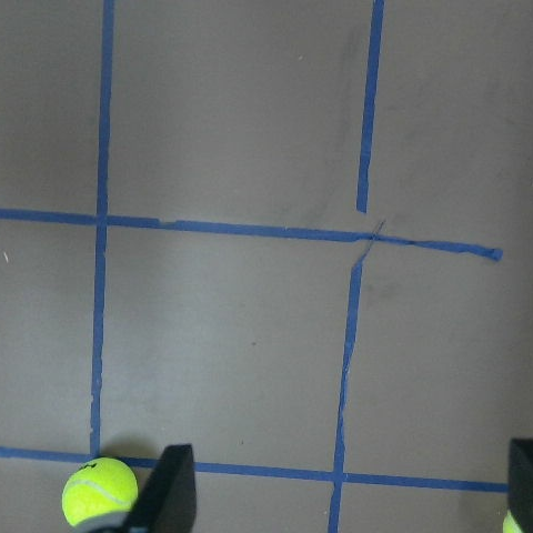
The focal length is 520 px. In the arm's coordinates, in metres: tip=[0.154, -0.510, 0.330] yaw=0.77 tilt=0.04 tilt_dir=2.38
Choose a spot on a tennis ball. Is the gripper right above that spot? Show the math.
Tennis ball: at (103, 485)
Where the gripper would land: (326, 307)
Gap right in the image ≈ -0.204 m
Gap up in the image ≈ -0.152 m
Image right, in the arm's axes = (cos(yaw), sin(yaw)) = (cos(0.77), sin(0.77)) = (0.718, 0.696)
Image up, in the arm's axes = (-sin(yaw), cos(yaw)) = (-0.696, 0.718)
Move = gap right · image right + gap up · image up = -0.204 · (0.718, 0.696) + (-0.152) · (-0.696, 0.718) = (-0.041, -0.251) m
Target = tip + move = (0.154, -0.510) + (-0.041, -0.251) = (0.113, -0.761) m
Distance to move = √((-0.041)² + (-0.251)²) = 0.254 m
Lined up (within 0.02 m)? 0.254 ≥ 0.02, so no
